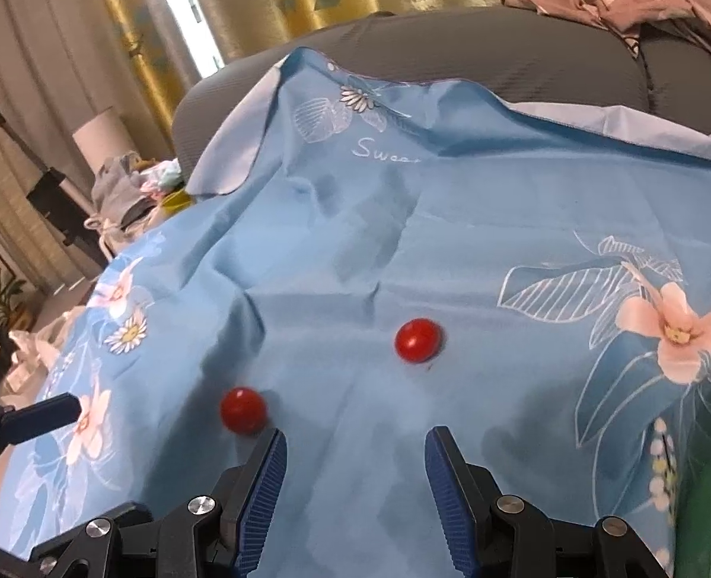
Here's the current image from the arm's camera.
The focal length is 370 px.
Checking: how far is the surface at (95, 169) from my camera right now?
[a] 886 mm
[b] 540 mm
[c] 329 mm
[a]
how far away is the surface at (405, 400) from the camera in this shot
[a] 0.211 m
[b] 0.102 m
[a]
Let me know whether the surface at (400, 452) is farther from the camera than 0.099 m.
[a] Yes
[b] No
[a]
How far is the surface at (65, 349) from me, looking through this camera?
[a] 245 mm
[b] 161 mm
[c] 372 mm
[c]
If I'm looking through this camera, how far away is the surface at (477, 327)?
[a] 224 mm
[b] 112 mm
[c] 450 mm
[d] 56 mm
[a]
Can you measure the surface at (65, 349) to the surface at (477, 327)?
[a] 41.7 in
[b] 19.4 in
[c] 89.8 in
[b]
